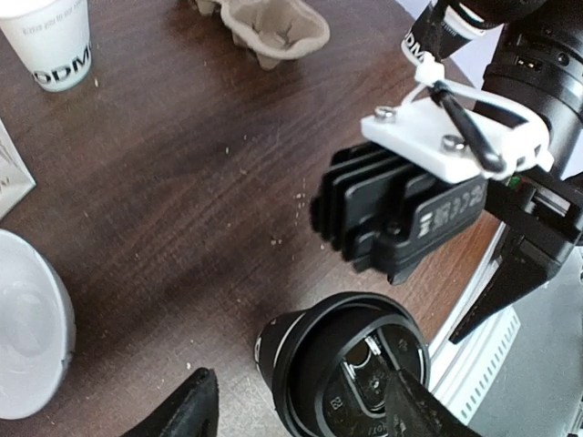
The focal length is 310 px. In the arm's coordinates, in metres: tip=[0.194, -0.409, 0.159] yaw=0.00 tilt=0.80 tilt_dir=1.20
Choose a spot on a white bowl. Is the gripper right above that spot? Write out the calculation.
White bowl: pixel (37, 318)
Spot straight below the gripper: (274, 370)
Gap right in the image ≈ -0.158 m
Gap up in the image ≈ 0.007 m
Image right, in the arm's axes = (cos(yaw), sin(yaw)) = (cos(0.00), sin(0.00)) = (1.000, 0.000)
Image up, in the arm's axes = (-sin(yaw), cos(yaw)) = (0.000, 1.000)
Move = gap right * image right + gap up * image up = -0.158 * (1.000, 0.000) + 0.007 * (0.000, 1.000) = (-0.158, 0.007) m
Target = tip + move = (0.194, -0.409) + (-0.158, 0.007) = (0.036, -0.402) m
Distance to move = sqrt((-0.158)^2 + 0.007^2) = 0.158 m
Lined up (within 0.02 m)? 0.158 >= 0.02, so no
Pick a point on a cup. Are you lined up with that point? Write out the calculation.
Cup: pixel (64, 50)
Spot straight below the gripper: (274, 370)
Gap right in the image ≈ -0.180 m
Gap up in the image ≈ 0.214 m
Image right, in the arm's axes = (cos(yaw), sin(yaw)) = (cos(0.00), sin(0.00)) = (1.000, 0.000)
Image up, in the arm's axes = (-sin(yaw), cos(yaw)) = (0.000, 1.000)
Move = gap right * image right + gap up * image up = -0.180 * (1.000, 0.000) + 0.214 * (0.000, 1.000) = (-0.180, 0.214) m
Target = tip + move = (0.194, -0.409) + (-0.180, 0.214) = (0.014, -0.195) m
Distance to move = sqrt((-0.180)^2 + 0.214^2) = 0.280 m
Lined up (within 0.02 m)? 0.280 >= 0.02, so no
